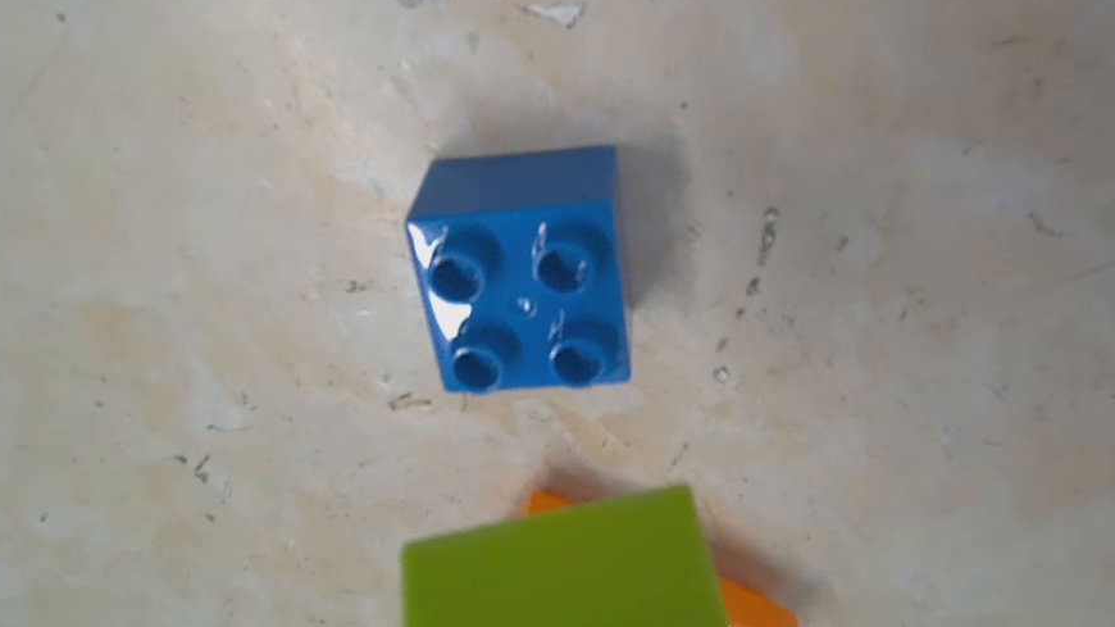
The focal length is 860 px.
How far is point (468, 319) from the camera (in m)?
0.136
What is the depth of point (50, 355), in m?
0.172
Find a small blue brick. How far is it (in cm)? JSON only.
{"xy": [513, 223], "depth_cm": 12.9}
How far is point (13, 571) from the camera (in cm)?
20.4
